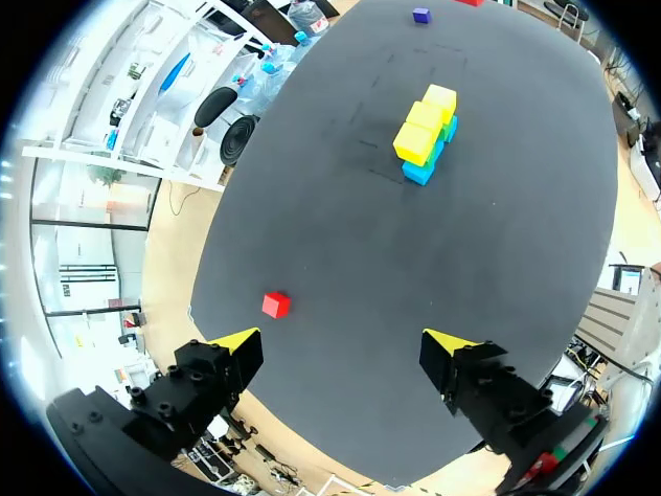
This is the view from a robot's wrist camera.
How far is point (515, 192) from me, looking through this camera? No need to be exact.
=> Relative to the camera, point (515, 192) sits at a depth of 8 inches.
Say the depth of point (232, 279). No need to be exact.
=> The depth of point (232, 279) is 16 inches.
Find the depth of point (507, 343). No need to be exact.
=> Measured from the camera, point (507, 343) is 8 inches away.
